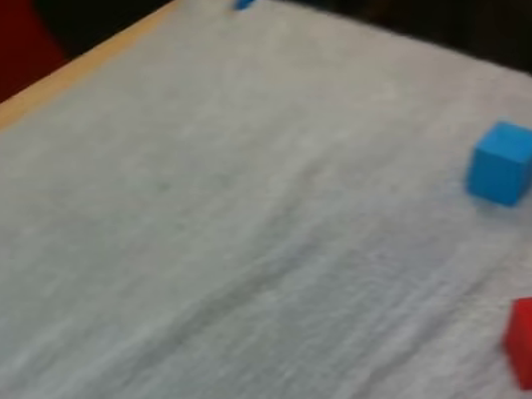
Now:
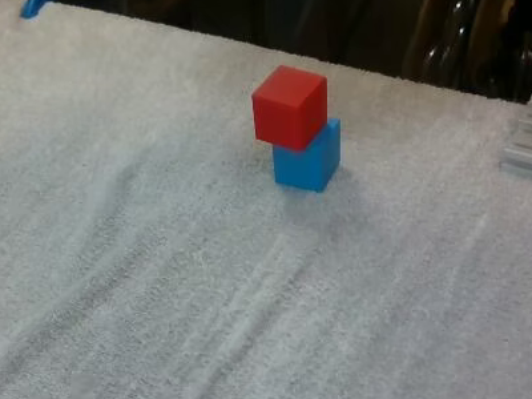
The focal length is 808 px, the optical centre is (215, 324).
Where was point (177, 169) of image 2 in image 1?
[363, 168]
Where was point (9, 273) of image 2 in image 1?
[185, 249]
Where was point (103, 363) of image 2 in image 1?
[262, 348]
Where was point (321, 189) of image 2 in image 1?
[513, 204]
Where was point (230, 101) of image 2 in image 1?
[427, 106]
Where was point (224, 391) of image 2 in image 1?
[381, 394]
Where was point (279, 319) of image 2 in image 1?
[450, 331]
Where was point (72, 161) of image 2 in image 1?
[259, 150]
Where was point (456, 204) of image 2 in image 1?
out of view
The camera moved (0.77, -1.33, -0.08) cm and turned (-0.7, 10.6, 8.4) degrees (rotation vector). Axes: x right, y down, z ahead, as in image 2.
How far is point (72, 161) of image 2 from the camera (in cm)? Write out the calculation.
In image 1: (259, 150)
Lens distortion: small
With the camera's turn undone = (259, 150) rotated by (0.7, -10.6, -8.4) degrees = (82, 144)
Parallax in y = 144 − 161 = -17 px
Pixels from centre = 144 − 324 = -180 px
Depth = (focal length × move down − pixels from centre × move ahead) / parallax = (808 × (-1.33) − (-180) × (-0.08)) / (-17) = (-1074.64 − 14.4) / (-17) = -1089.04 / (-17) = 64.1 cm
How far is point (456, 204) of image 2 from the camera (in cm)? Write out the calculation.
In image 1: out of view, so can't triangulate
Depth ≈ 55.2 cm
